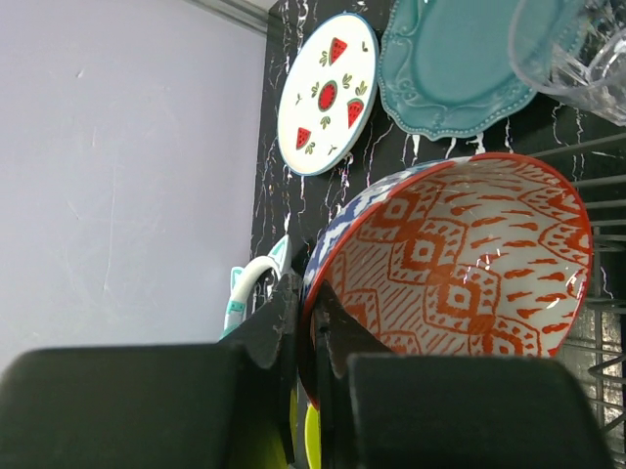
1. The spot at (x=422, y=255) vs the spot at (x=224, y=30), which is nearer the lens?
The spot at (x=422, y=255) is nearer.
2. I want to know how far the small red-patterned bowl at (x=460, y=265) is from the camera. (in mm) Roughly is fine.
Around 175 millimetres.
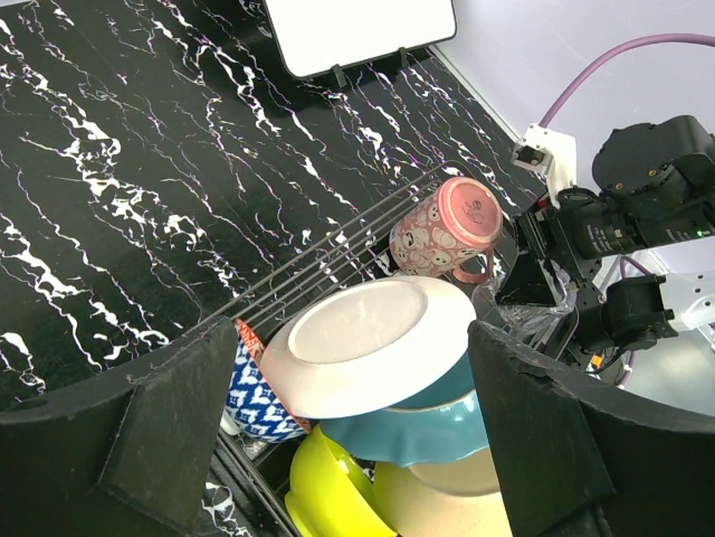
3. The spot at (x=234, y=429) vs the cup at (x=447, y=229), which is nearer the lens?
The spot at (x=234, y=429) is nearer.
4. I want to know how far the spot at (x=124, y=344) is from the camera. (in mm) Roughly is fine.
Around 415 millimetres.
